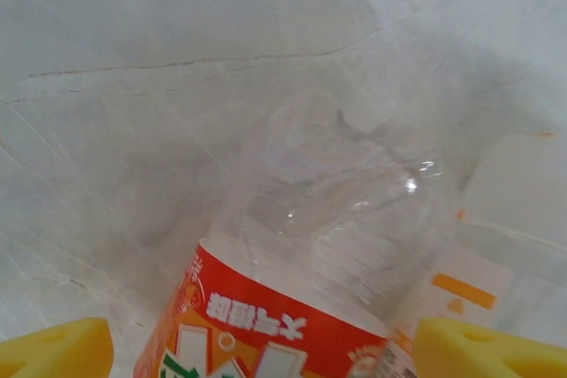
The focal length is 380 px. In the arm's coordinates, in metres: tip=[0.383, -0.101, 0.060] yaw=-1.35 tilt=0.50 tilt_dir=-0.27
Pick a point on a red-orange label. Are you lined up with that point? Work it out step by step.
Red-orange label: at (275, 347)
Spot straight below the gripper: (262, 337)
Error right in the image: about -0.003 m
Error up in the image: about 0.006 m, ignoring height (the point only appears below the landing spot because of the viewpoint)
Image right, in the arm's axes = (cos(yaw), sin(yaw)) = (cos(-1.35), sin(-1.35)) = (0.219, -0.976)
Image up, in the arm's axes = (-sin(yaw), cos(yaw)) = (0.976, 0.219)
Move = error right * image right + error up * image up = -0.003 * (0.219, -0.976) + 0.006 * (0.976, 0.219) = (0.005, 0.004) m
Target = tip + move = (0.383, -0.101) + (0.005, 0.004) = (0.388, -0.097) m
Length of the move = sqrt(0.005^2 + 0.004^2) = 0.006 m
Lined up (within 0.02 m)? 0.006 < 0.02, so yes
